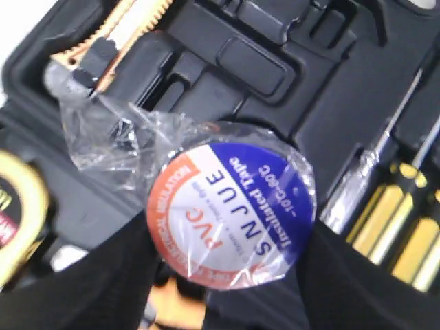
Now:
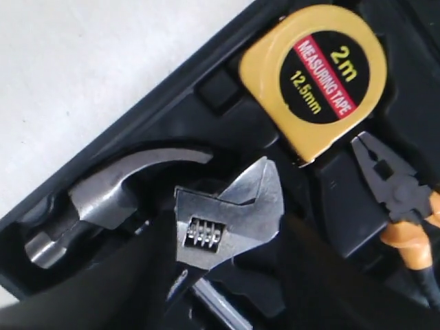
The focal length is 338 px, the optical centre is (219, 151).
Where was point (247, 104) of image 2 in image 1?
out of view
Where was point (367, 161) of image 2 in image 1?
hidden
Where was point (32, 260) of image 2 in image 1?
out of view
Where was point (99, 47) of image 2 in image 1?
out of view
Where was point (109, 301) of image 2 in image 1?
on the gripper
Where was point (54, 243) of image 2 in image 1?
out of view
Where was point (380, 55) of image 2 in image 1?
[30, 178]
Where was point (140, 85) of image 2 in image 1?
out of view
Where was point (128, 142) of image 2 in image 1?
out of view
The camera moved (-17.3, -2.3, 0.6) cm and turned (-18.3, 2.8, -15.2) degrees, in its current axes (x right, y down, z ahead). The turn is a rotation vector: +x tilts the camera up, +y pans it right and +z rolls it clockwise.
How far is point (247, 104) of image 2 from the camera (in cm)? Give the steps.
Same point in image 1: out of view, so can't triangulate
Depth ≈ 15.9 cm
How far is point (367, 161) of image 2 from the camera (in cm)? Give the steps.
Same point in image 1: hidden, so can't triangulate
Depth ≈ 18.1 cm
